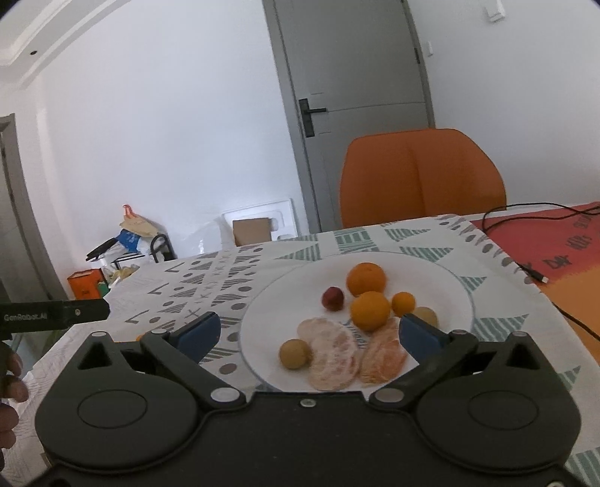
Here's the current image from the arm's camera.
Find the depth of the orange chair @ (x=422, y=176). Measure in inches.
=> It's 28.5 inches away.
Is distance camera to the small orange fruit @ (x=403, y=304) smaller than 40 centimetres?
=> yes
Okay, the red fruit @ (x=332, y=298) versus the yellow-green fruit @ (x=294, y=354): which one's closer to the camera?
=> Pretty sure it's the yellow-green fruit.
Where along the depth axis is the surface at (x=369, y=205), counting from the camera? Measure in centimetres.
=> Estimated at 68.9 centimetres.
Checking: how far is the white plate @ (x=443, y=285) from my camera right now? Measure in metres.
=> Approximately 0.246 metres.
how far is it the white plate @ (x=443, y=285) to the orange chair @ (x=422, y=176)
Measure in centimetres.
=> I'd say 56.5 centimetres.
